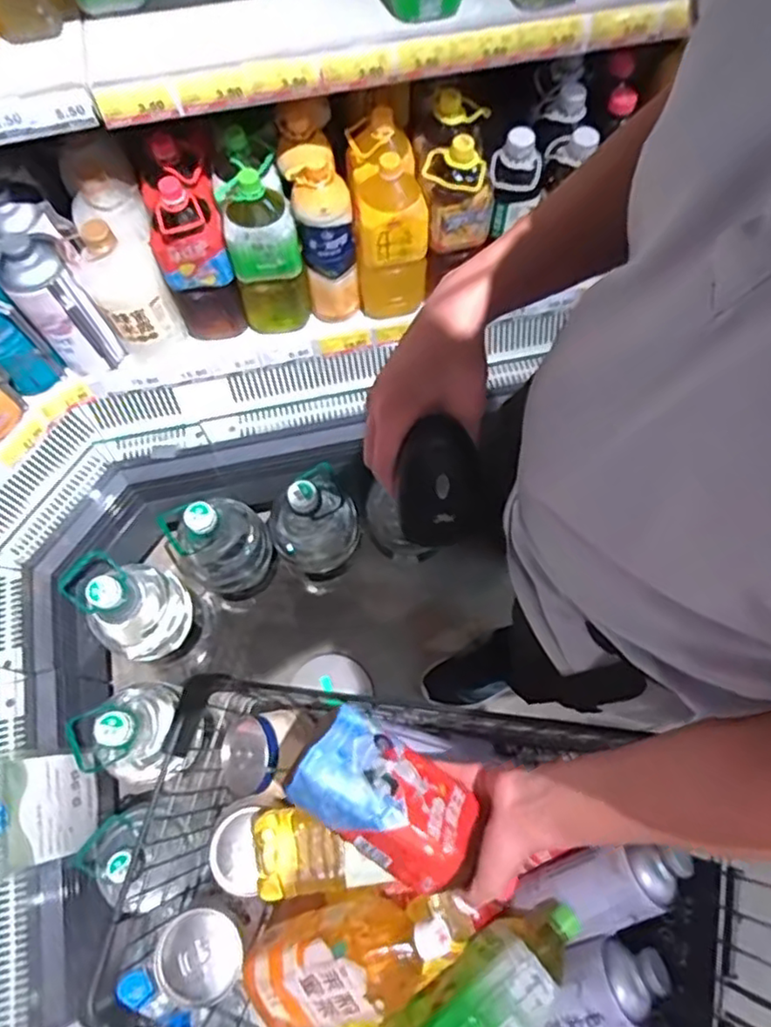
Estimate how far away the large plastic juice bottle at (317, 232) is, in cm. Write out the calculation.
Opposite edges: (304, 144), (346, 320)
Actual span ~ 30.0 cm
Span in pixels = sqrt((346 - 304)**2 + (320 - 144)**2) = 181 px
Focal length ~ 650 px
Distance from the camera = focal length * actual span / span in pixels = 650 * 30.0 / 181 = 107.7 cm
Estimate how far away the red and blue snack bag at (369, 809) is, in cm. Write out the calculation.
Opposite edges: (309, 745), (467, 860)
Actual span ~ 17.4 cm
Span in pixels = sqrt((467 - 309)**2 + (860 - 745)**2) = 195 px
Distance from the camera = focal length * actual span / span in pixels = 650 * 17.4 / 195 = 58.0 cm
